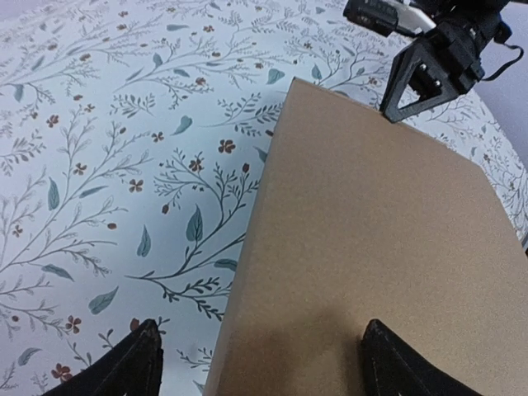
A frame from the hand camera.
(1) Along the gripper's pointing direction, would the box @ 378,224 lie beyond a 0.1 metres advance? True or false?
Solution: False
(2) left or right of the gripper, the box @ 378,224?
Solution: Right
